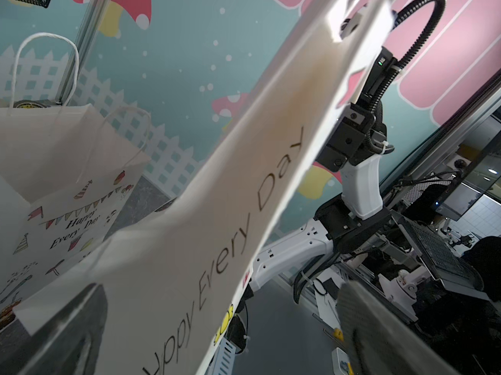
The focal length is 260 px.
Question: With respect to the gripper, is the bag located at (6,237) located on the left or on the right?
Answer: Left.

Question: What is the projected distance from the fingertips to the bag located at (6,237) along the approach direction?
Answer: About 140 mm.

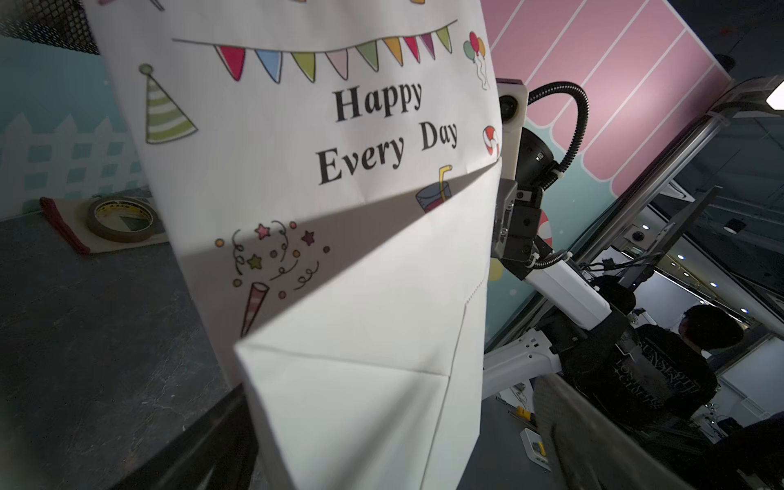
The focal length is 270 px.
Question: With respect to the gripper, is the paper bag located at (314,119) located on the left or on the right?
Answer: Left.

Question: What is the projected distance from the fingertips to the paper bag located at (314,119) along the approach direction?
Answer: About 66 mm.

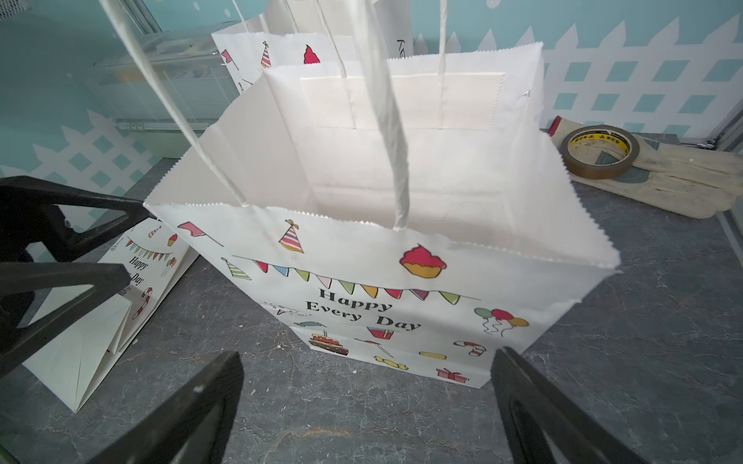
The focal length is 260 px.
Question: With respect to the gripper, is the bag located at (313,179) located on the left or on the right?
Answer: Left.

Question: What is the projected distance from the fingertips to the bag located at (313,179) along the approach direction?
Answer: About 231 mm.

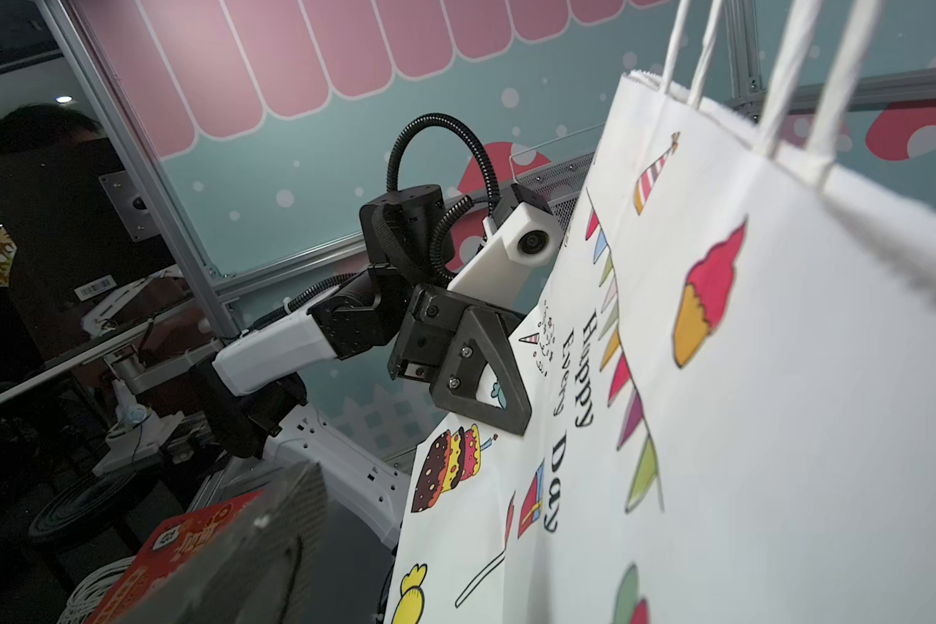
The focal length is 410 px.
Question: With respect to the gripper, is the bag located at (678,480) located on the left or on the right?
Answer: Right.

